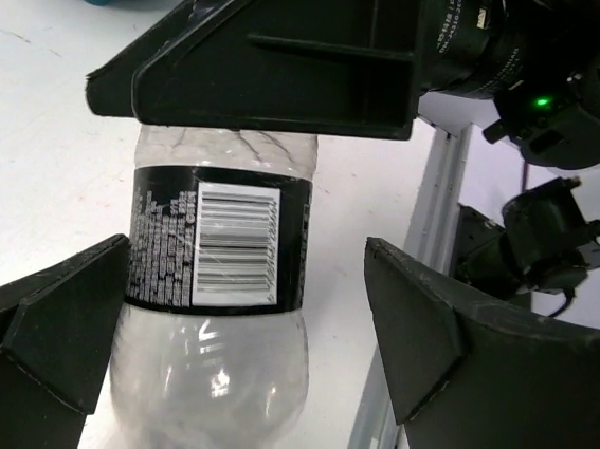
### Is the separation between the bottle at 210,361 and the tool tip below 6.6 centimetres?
yes

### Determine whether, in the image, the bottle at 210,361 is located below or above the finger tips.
below

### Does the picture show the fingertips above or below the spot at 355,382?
above

